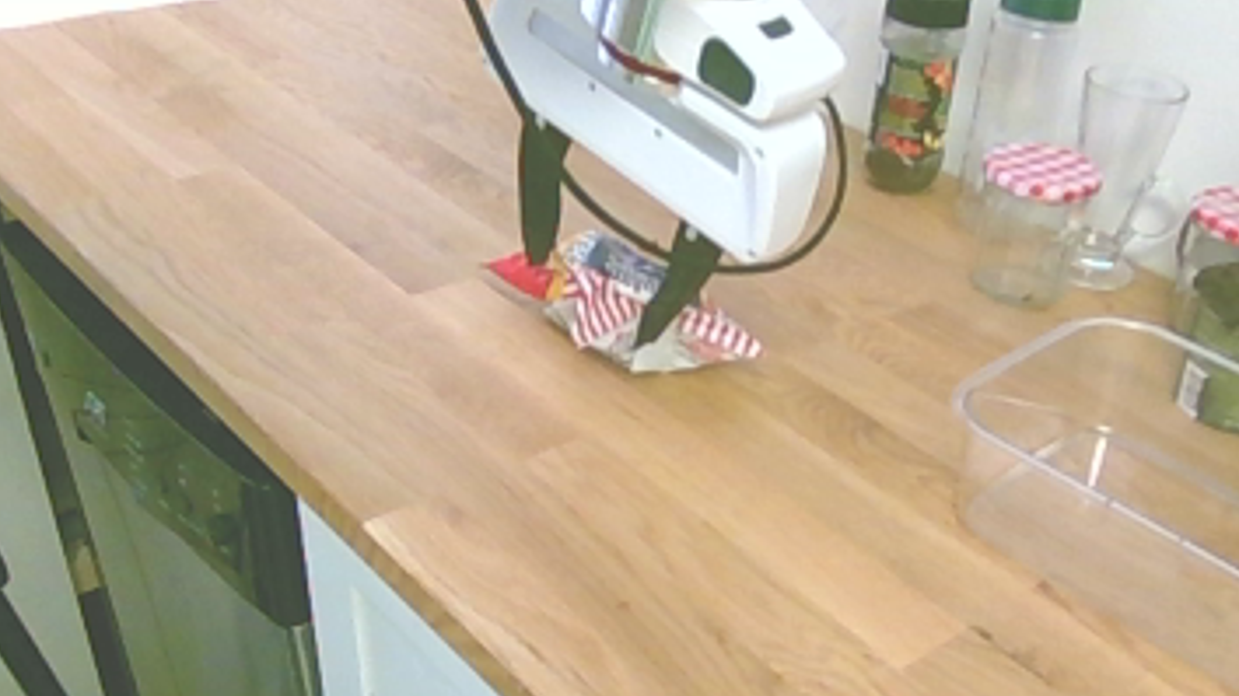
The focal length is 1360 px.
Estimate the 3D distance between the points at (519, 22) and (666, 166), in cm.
11.0
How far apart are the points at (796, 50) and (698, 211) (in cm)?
9.2
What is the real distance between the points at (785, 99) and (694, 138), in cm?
6.4
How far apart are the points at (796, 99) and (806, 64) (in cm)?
2.2
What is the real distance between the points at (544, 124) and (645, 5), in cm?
13.1
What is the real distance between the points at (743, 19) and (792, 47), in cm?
2.7
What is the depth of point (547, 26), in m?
0.690
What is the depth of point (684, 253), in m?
0.708
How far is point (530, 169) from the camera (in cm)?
74.8
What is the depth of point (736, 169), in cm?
65.8
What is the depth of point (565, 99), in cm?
70.1
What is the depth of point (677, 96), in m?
0.656
